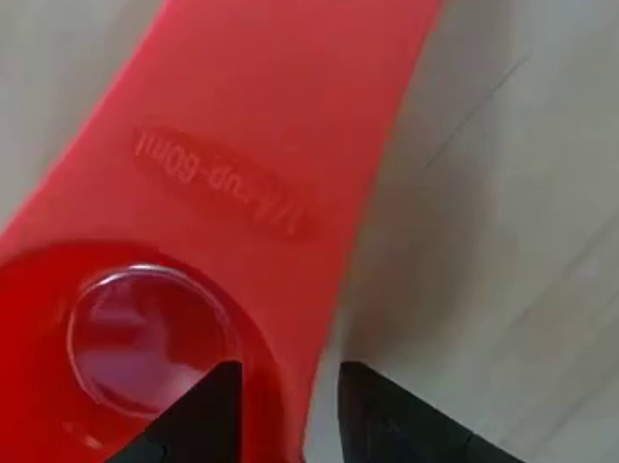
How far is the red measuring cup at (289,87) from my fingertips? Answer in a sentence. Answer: Measured from the fingertips, the red measuring cup at (289,87) is 0.058 m away.
